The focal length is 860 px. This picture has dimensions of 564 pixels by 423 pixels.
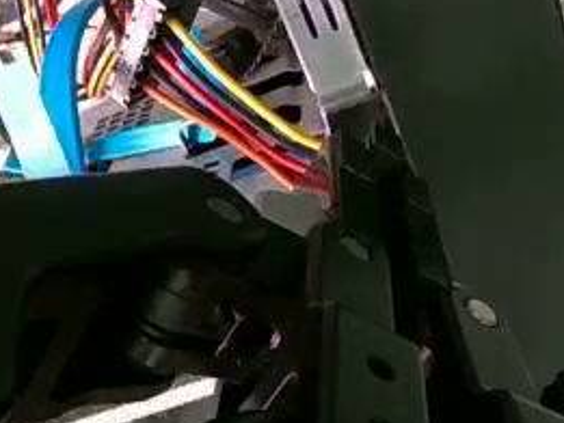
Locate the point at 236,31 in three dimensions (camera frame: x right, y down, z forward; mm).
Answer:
(-16, -63, 303)

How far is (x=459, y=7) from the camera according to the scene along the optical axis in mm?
156

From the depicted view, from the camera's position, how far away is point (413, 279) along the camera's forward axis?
0.431 feet

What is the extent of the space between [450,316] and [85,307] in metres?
0.053

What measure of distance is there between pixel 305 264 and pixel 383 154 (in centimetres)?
4.8

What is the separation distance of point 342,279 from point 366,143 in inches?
2.58

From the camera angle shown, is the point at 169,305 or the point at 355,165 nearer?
the point at 169,305

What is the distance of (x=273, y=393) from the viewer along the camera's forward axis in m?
0.098

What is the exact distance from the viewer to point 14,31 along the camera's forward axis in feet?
1.022

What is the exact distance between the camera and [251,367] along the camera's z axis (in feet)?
0.375

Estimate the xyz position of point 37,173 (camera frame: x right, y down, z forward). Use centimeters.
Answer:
(-4.1, -0.6, 14.6)

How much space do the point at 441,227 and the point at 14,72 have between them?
3.56 inches

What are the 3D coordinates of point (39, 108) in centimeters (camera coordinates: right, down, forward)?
(-4.0, -1.7, 14.2)

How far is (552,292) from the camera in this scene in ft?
0.614

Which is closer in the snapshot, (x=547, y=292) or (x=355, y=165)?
(x=355, y=165)

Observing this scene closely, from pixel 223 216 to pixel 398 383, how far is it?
35mm

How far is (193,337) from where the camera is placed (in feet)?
0.362

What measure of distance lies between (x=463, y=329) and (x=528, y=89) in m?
0.062

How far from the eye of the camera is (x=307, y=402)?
87mm

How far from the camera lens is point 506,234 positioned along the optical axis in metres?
0.180

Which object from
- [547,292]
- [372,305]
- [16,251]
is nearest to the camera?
[16,251]

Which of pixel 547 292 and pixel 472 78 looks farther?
pixel 547 292

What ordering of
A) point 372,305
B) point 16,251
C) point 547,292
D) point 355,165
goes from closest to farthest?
point 16,251 → point 372,305 → point 355,165 → point 547,292
